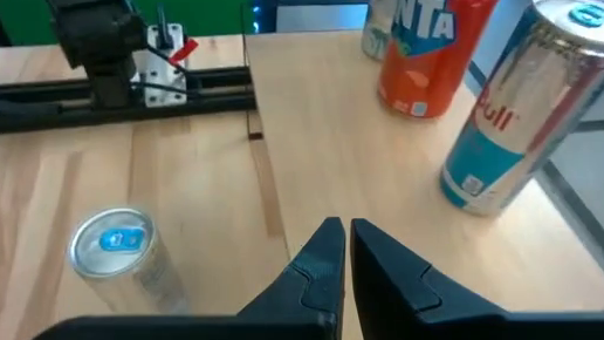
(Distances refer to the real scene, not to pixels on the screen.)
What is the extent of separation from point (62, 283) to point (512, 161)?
0.390 metres

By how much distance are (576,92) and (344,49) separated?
23.6 cm

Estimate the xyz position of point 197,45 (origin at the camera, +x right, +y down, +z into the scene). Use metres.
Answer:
(-0.158, -0.189, 0.586)

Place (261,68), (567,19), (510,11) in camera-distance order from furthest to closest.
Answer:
(510,11) > (261,68) > (567,19)

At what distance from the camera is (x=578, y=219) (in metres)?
1.467

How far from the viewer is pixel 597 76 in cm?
16.6

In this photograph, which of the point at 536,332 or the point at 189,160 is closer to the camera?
the point at 536,332

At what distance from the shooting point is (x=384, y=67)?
30.6 centimetres

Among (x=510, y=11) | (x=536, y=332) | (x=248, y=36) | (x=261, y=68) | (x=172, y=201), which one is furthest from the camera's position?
(x=510, y=11)

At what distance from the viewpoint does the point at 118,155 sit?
1.525 ft

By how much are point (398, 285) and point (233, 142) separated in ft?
1.437

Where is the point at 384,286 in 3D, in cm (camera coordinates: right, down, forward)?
(1.6, 2.2, 7.1)

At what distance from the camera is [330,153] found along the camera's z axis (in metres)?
0.289

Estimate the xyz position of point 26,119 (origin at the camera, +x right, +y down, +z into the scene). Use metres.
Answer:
(-0.330, -0.061, 0.469)

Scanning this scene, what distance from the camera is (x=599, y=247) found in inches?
54.54

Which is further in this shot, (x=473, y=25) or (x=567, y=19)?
(x=473, y=25)

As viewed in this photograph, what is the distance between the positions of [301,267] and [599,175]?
2.049 m

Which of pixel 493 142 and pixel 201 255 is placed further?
pixel 201 255

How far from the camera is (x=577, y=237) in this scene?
0.250 m

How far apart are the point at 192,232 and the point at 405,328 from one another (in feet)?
1.207

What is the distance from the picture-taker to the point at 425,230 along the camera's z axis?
0.248 m

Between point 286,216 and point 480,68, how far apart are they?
218.9 centimetres

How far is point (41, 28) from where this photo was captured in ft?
4.523
